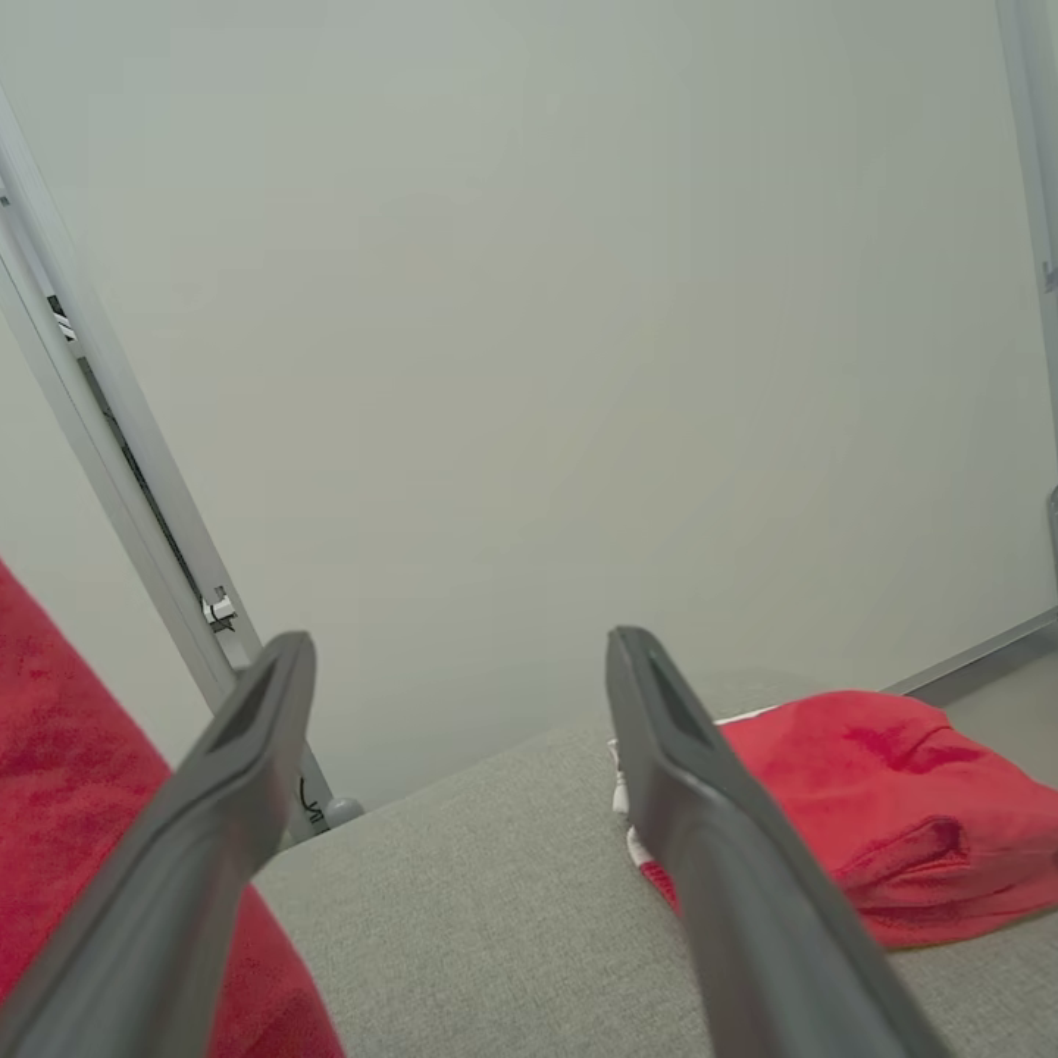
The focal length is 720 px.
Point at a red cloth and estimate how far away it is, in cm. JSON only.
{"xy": [958, 847], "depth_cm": 25.2}
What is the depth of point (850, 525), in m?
0.814
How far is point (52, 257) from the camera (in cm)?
61.5
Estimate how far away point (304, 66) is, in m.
0.620
